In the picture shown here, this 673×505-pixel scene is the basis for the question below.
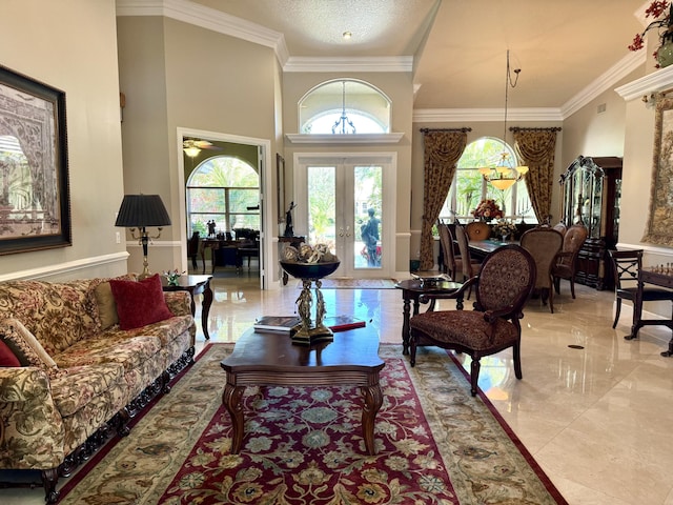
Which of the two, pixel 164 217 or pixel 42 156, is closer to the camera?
pixel 42 156

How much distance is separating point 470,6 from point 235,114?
3.70 meters

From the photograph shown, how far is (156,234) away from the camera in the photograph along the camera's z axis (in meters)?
5.97

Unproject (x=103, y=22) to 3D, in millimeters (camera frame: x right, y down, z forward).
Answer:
(-2219, -2189, 4090)

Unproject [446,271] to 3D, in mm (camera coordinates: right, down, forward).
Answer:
(2276, 403, 8891)

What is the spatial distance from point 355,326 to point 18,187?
257 cm

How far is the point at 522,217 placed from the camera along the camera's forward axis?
31.5 ft

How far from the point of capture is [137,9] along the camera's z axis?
5645 millimetres

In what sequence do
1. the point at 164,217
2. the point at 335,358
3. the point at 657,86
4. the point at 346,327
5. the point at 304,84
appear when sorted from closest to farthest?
the point at 335,358, the point at 346,327, the point at 164,217, the point at 657,86, the point at 304,84

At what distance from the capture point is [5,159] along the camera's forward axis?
288cm

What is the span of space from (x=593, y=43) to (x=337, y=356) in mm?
7176

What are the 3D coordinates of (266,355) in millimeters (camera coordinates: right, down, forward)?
(-412, 604, 2529)

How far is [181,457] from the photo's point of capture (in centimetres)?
236

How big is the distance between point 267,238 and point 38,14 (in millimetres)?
4290

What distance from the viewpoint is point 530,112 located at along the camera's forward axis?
9.30 metres

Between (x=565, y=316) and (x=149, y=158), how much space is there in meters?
5.87

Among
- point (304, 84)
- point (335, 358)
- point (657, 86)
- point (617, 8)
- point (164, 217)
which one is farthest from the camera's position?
point (304, 84)

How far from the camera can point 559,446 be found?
8.11ft

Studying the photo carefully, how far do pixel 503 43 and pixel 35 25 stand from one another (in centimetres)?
642

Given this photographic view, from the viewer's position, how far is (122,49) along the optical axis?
573 cm

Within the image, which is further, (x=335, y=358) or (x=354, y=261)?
(x=354, y=261)

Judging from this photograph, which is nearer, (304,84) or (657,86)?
(657,86)

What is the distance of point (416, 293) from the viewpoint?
3.88 metres
